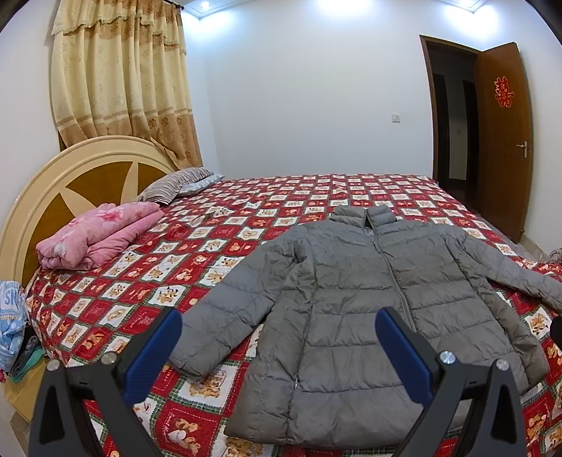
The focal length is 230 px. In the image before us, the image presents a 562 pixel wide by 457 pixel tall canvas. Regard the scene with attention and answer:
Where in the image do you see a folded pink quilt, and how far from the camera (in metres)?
[98, 234], 0.658 metres

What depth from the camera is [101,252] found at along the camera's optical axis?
0.64m

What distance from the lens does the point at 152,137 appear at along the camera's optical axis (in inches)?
60.88

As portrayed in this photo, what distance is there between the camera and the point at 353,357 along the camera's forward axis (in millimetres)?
262

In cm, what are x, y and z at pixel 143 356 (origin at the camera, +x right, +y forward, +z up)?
(-5.1, 6.5, -4.6)

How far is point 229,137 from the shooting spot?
2472mm

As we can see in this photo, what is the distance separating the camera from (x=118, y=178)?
1.23 metres

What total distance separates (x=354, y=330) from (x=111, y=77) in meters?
1.89

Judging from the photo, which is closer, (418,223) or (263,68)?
(418,223)

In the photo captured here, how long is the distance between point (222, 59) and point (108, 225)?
2.37 metres

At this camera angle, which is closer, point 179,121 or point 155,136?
point 155,136

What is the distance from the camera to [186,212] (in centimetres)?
107.7

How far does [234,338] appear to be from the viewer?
12.64 inches

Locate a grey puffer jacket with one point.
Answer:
(362, 306)

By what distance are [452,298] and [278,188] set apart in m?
1.08

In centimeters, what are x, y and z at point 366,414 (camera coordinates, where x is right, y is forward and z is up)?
(9.7, 18.4, -20.4)

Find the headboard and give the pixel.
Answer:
(56,188)

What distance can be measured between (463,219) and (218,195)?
4.097ft

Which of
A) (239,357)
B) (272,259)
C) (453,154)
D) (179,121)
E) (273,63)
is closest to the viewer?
(239,357)

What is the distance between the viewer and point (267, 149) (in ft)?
8.00

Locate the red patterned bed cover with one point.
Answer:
[192, 249]
